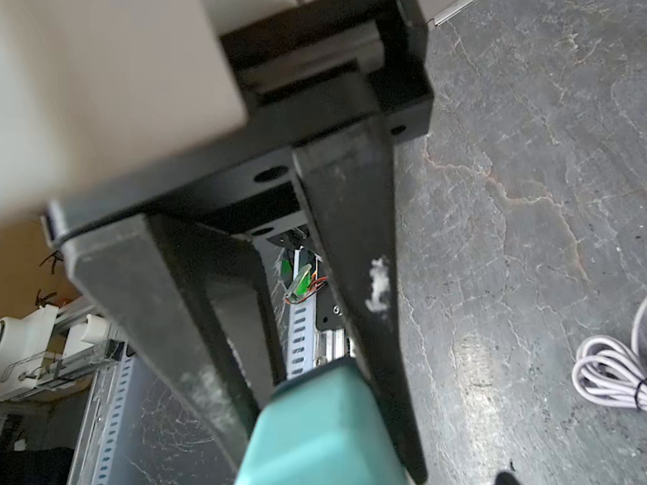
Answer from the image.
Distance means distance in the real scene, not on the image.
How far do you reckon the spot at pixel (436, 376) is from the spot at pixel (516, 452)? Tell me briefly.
Approximately 0.09 m.

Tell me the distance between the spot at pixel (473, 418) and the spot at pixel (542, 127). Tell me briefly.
Approximately 0.25 m.

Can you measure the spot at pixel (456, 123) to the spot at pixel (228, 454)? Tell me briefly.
I get 0.42 m.

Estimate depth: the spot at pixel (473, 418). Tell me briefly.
0.34 m or so.

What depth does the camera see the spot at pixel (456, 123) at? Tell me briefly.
Roughly 0.46 m from the viewpoint.

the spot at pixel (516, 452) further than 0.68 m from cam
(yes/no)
no

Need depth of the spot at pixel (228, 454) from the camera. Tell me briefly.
Close to 0.11 m.

